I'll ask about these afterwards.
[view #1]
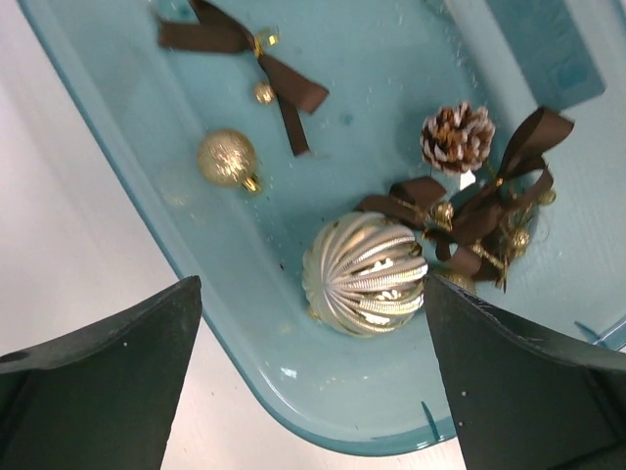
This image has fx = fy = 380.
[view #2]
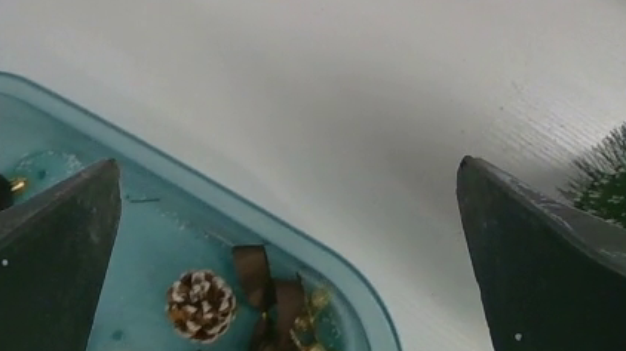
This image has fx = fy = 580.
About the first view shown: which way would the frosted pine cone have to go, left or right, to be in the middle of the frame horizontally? Left
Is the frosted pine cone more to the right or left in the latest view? Left
